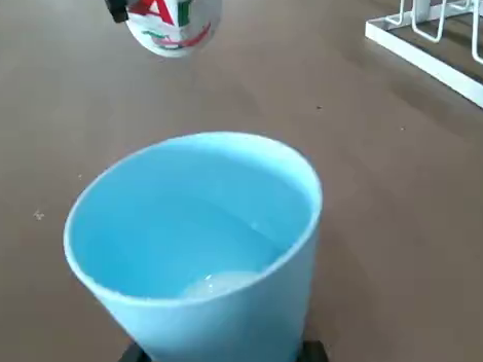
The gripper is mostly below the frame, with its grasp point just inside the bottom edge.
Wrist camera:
left shift needed to align gripper with the blue ceramic cup located at <195, 260>? Answer yes or no.
=> Yes
How far is the blue ceramic cup located at <195, 260> from the tool's pointing line, up or down, in the wrist camera image? Answer in m. No need to be exact.
=> 0.03 up
Ignoring left-right and up-down, how far ahead of the fingers along the gripper's pointing direction is the blue ceramic cup located at <195, 260>? Answer in m. No need to be exact. Digits only.
=> 0.02
